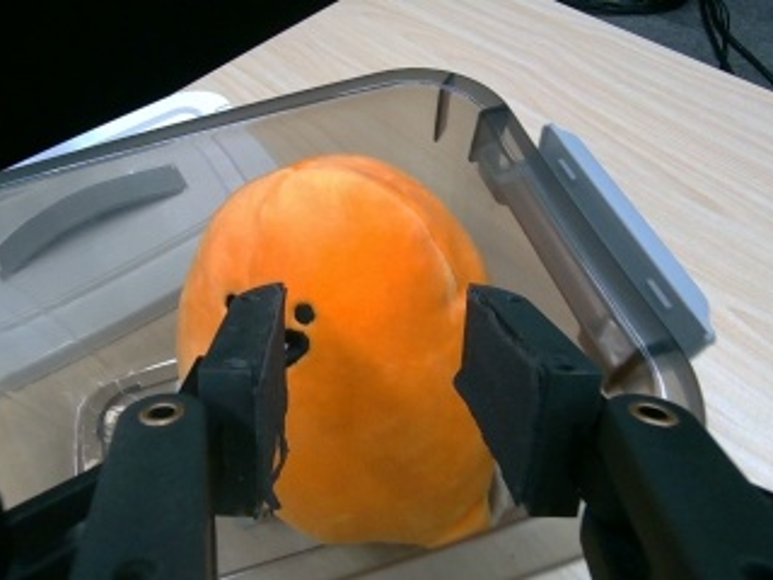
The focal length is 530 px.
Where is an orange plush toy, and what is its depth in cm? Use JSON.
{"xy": [336, 228], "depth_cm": 14.3}
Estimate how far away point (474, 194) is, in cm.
19.4
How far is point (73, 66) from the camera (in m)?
0.920
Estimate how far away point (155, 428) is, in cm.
6.5
